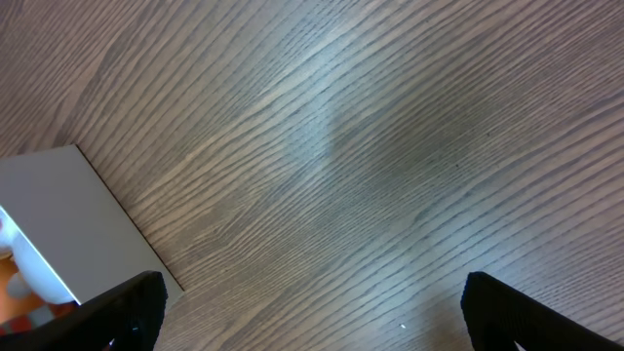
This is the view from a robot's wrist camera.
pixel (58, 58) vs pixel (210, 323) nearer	Pixel (58, 58).
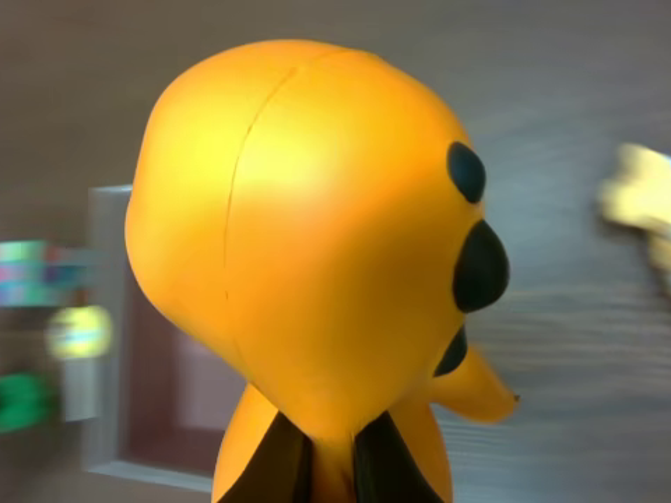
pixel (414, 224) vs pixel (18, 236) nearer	Pixel (414, 224).
